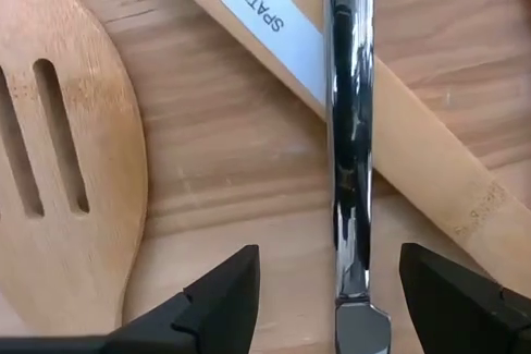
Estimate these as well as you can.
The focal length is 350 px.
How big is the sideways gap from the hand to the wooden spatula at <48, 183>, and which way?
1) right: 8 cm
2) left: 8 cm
2)
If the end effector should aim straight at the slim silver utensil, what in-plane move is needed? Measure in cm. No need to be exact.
right: 1 cm, then down: 2 cm
